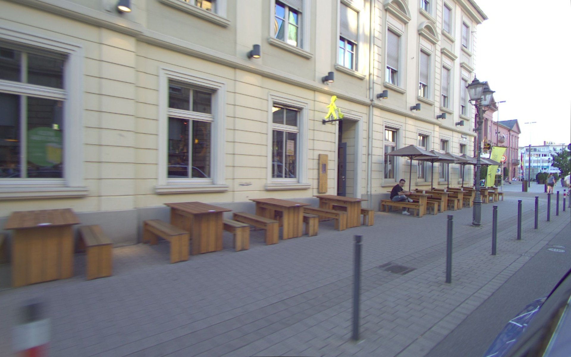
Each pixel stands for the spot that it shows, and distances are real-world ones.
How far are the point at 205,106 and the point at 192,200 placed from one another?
2.44 meters

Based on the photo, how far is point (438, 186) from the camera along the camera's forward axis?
15.2 meters

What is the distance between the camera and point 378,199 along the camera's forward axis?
37.5ft

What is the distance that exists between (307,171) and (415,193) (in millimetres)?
4593

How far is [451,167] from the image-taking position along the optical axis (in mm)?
16720

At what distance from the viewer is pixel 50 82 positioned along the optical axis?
16.6 ft

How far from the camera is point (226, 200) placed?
23.9 feet

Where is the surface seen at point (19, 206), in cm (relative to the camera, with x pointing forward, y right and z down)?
(471, -419, 48)

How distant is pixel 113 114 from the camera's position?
5.52 metres

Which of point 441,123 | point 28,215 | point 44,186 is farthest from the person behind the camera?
point 441,123

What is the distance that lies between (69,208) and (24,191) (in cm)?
66

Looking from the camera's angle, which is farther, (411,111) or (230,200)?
(411,111)

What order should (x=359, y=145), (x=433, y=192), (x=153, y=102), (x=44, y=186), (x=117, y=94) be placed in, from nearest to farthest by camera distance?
(x=44, y=186)
(x=117, y=94)
(x=153, y=102)
(x=359, y=145)
(x=433, y=192)

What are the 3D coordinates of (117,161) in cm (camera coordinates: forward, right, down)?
(559, -312, -24)

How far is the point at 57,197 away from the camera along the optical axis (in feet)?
16.4

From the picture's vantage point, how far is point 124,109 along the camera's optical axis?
567cm

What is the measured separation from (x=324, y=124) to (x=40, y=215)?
747 cm

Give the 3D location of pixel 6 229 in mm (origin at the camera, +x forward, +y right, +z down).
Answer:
(3435, -3195, 605)

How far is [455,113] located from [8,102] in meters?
19.7

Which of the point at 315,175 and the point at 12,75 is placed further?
the point at 315,175

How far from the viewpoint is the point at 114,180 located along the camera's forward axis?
556 cm

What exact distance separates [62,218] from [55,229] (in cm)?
29

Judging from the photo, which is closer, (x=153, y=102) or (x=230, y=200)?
(x=153, y=102)
